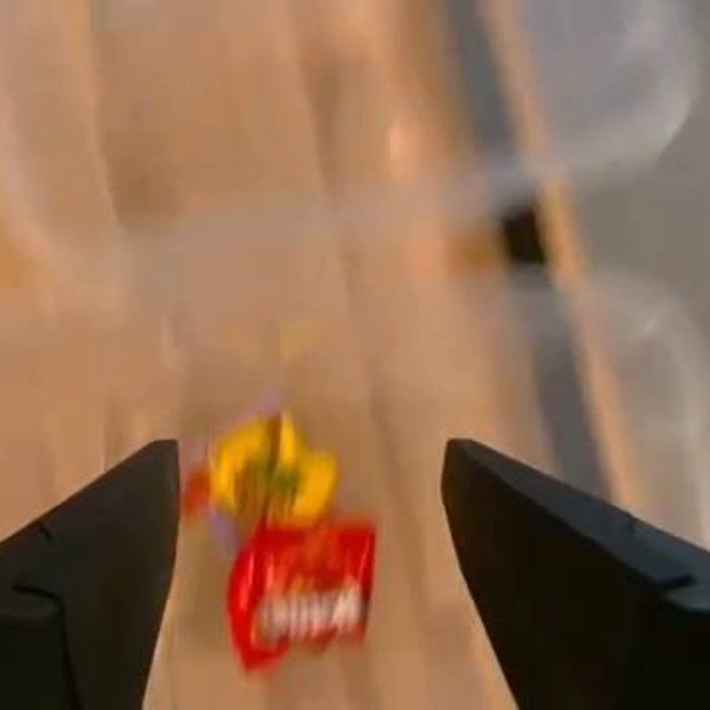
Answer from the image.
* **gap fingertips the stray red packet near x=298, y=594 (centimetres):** 25
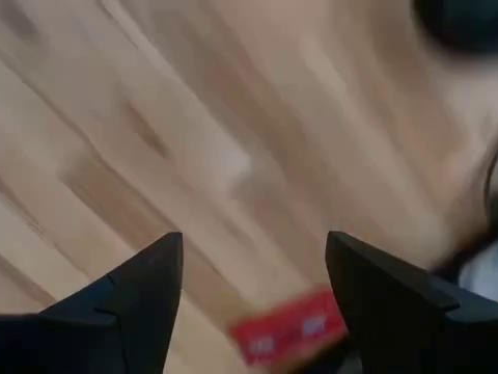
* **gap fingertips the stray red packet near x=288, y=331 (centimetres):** 27
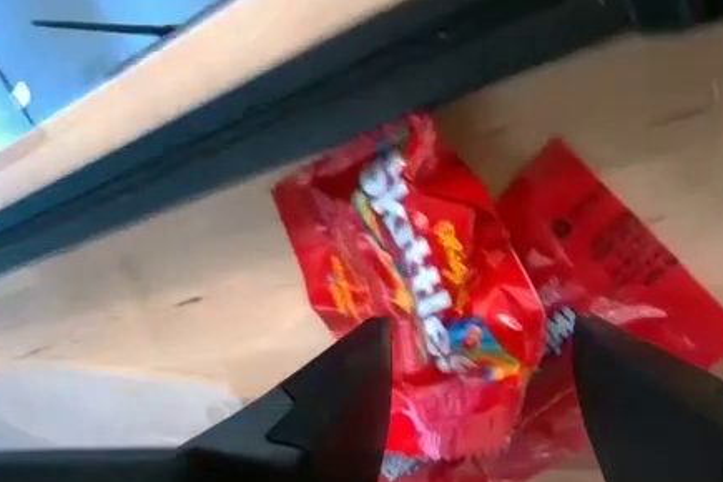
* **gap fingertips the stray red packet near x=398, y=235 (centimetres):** 3
